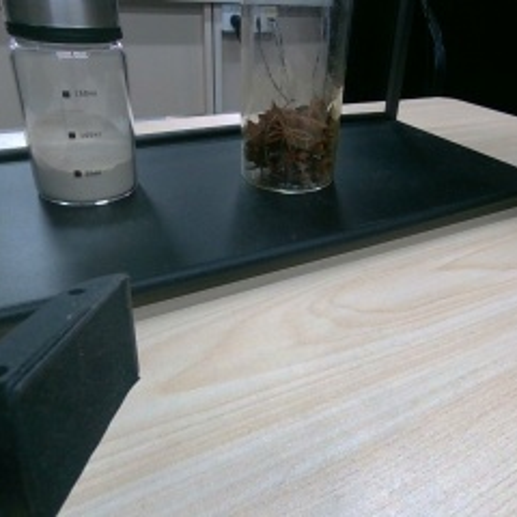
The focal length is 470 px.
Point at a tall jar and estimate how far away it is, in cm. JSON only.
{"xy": [294, 33], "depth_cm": 25.6}
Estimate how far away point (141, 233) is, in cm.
24.9
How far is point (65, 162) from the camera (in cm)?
25.3
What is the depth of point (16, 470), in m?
0.062
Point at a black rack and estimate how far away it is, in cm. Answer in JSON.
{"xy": [203, 231], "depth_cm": 25.6}
